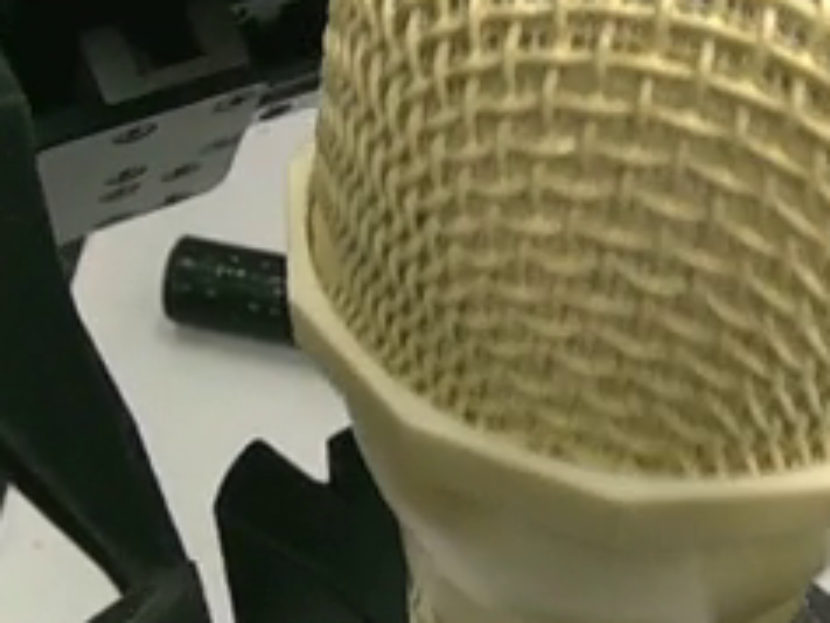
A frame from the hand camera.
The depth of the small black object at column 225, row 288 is 23.4 inches.
